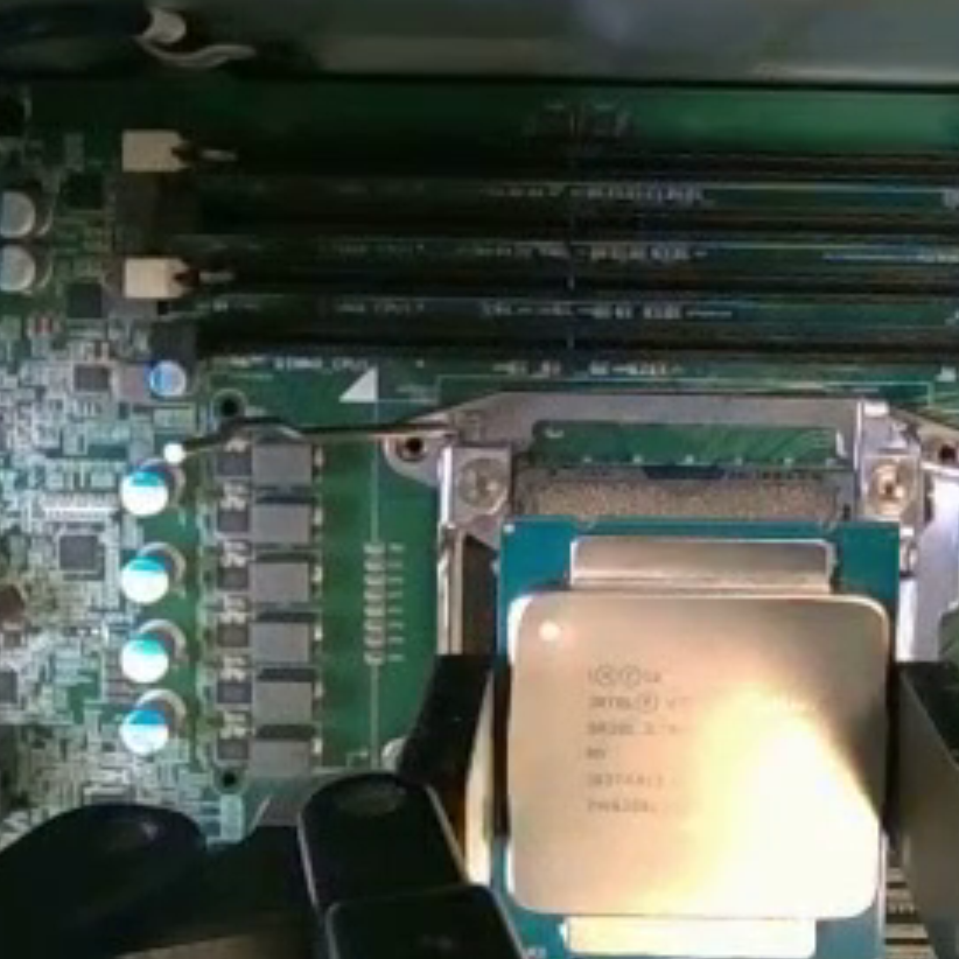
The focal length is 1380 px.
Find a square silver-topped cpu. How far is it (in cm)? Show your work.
Pixel: (698, 736)
Edges: (509, 751), (883, 757)
Size in the image = √((883 − 509)² + (757 − 751)²) = 374 px
Actual size ≈ 3.8 cm
Depth = focal length × actual size / size in the image = 1380 × 3.8 / 374 = 14.0 cm
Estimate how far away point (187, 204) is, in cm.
23.1
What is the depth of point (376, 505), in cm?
24.3
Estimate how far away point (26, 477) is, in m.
0.243
